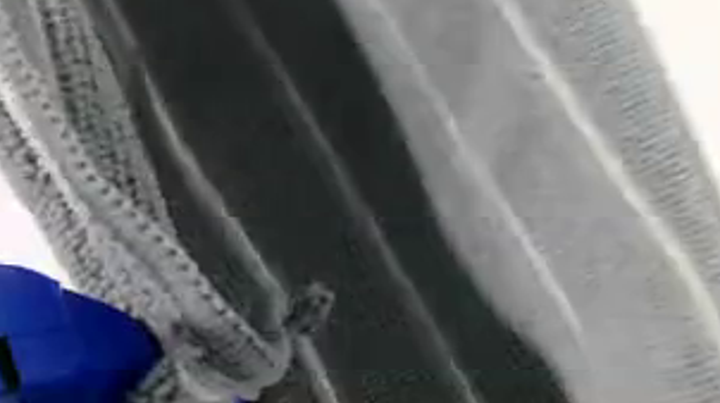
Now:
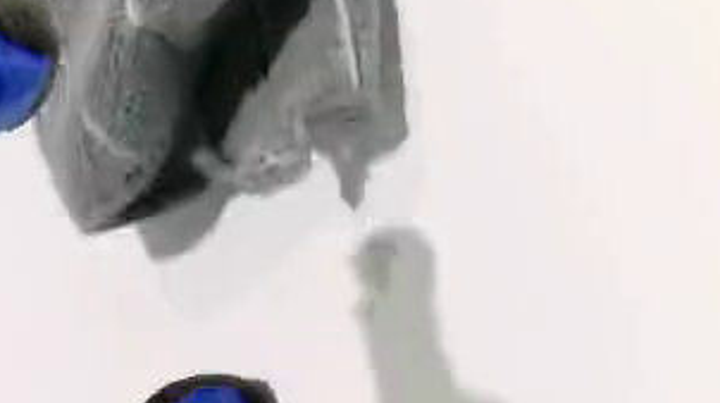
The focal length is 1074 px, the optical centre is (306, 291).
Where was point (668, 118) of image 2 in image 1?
out of view
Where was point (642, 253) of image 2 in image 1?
out of view
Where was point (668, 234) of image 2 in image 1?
out of view
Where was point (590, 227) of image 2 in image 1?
out of view
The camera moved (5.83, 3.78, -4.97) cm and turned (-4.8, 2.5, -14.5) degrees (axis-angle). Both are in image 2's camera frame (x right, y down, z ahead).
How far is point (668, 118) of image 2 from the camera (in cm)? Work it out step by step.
Same point in image 1: out of view, so can't triangulate
Depth by eye ≈ 20.1 cm
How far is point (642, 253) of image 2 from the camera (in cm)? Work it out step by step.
Same point in image 1: out of view, so can't triangulate
Depth by eye ≈ 20.6 cm
